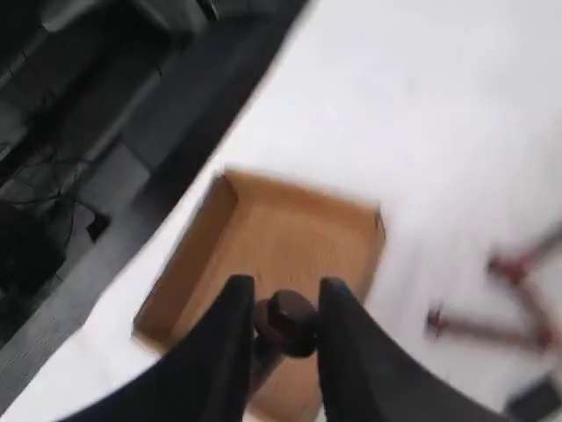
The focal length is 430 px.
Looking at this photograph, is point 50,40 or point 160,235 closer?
point 160,235

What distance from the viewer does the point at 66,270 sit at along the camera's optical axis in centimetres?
147.9

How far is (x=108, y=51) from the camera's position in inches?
78.56

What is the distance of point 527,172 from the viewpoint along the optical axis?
335mm

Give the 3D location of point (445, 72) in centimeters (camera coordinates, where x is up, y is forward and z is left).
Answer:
(11.0, 40.1, -15.0)

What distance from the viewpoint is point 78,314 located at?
430 millimetres

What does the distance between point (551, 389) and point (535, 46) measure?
275 millimetres

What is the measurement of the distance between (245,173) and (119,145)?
1501 mm

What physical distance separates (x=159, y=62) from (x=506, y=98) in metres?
1.774

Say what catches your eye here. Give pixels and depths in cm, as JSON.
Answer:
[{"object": "cardboard box", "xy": [290, 224], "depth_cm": 38.9}, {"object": "bolt", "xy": [289, 319], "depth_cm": 11.2}]

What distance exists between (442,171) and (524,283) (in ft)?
0.345

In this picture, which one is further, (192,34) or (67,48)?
(67,48)

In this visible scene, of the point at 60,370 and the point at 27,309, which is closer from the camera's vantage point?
the point at 60,370

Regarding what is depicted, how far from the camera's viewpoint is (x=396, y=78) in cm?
42.0

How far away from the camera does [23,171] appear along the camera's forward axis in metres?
1.883

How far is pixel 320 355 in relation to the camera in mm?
110

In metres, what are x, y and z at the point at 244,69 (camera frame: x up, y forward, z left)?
(0.146, 0.519, 0.045)

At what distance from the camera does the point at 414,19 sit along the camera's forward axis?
0.441 meters
